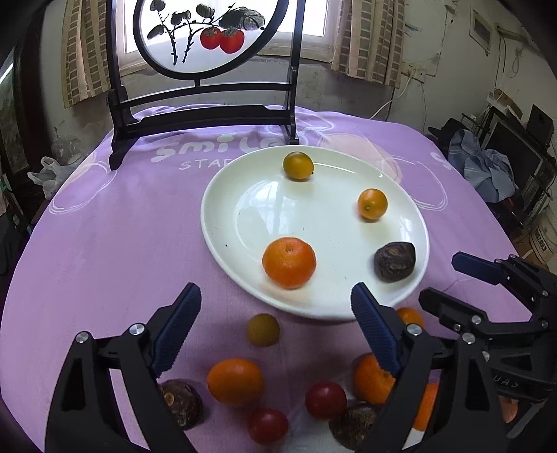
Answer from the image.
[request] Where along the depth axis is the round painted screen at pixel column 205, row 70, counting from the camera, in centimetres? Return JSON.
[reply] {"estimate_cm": 27.4}
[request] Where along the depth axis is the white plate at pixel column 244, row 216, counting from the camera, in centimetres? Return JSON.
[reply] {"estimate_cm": 23.5}
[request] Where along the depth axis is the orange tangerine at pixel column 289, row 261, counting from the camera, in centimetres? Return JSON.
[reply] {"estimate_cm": 16.2}
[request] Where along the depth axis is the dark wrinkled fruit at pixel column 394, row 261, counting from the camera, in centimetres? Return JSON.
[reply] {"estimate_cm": 17.8}
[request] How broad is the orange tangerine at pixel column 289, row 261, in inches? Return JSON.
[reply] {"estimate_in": 1.7}
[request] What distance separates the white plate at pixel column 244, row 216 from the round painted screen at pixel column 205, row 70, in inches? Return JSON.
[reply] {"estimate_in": 10.6}
